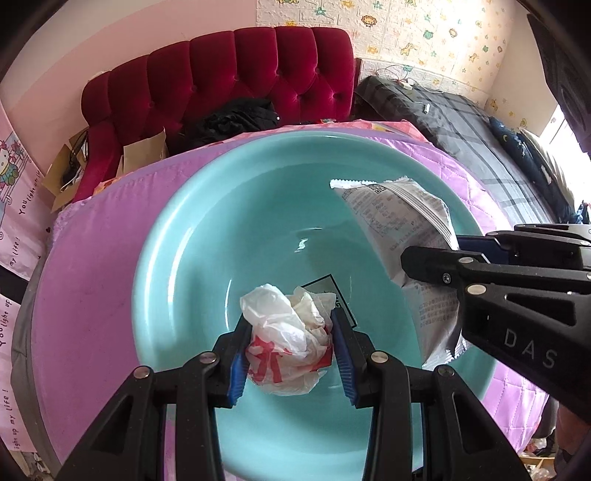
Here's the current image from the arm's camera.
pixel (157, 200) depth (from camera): 263 millimeters.
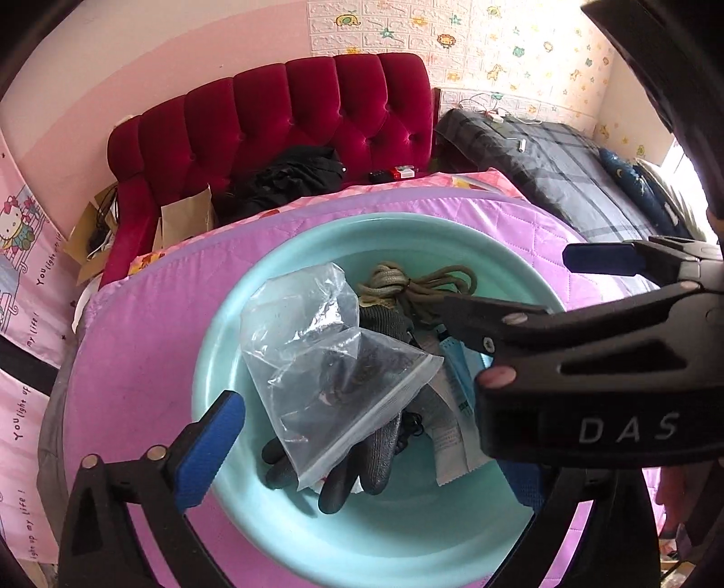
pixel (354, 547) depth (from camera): 129 millimeters.
